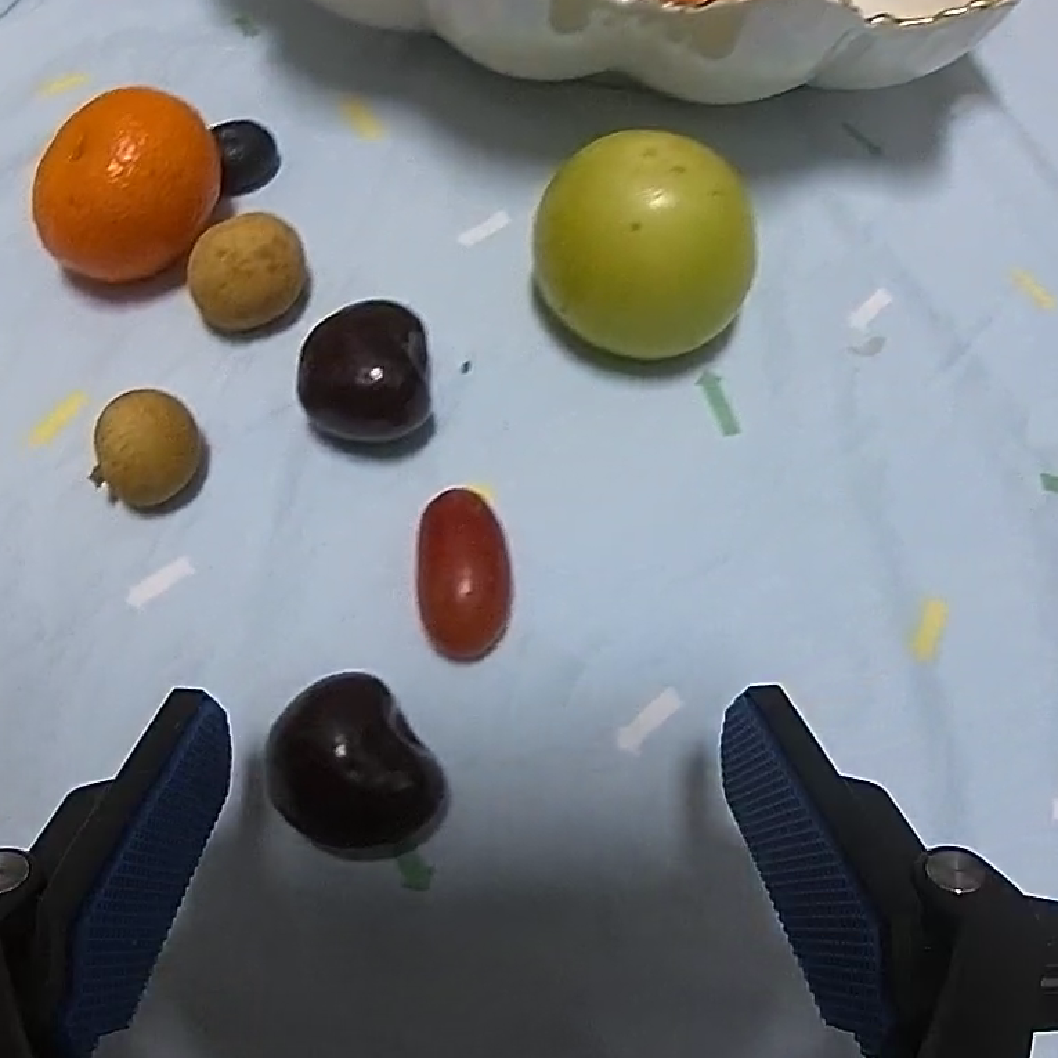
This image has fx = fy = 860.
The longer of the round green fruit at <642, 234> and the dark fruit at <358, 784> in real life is the round green fruit.
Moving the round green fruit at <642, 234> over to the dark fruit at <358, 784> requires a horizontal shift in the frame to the left.
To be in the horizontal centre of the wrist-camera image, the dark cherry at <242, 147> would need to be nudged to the right.
